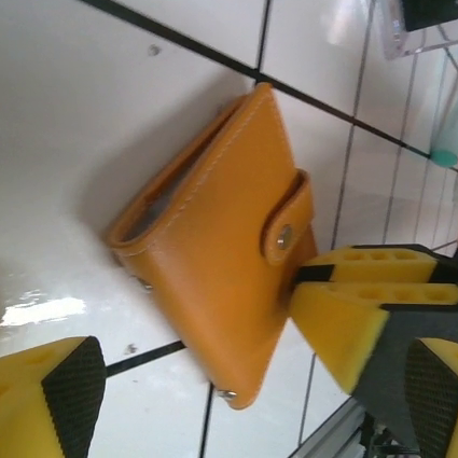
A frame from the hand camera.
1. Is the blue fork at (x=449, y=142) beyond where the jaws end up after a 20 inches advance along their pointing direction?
no
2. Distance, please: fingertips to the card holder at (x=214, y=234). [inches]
approximately 1.8 inches
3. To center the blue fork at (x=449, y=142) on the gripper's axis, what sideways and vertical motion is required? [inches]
right 7.4 inches; down 2.2 inches
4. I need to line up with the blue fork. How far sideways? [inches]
right 7.4 inches
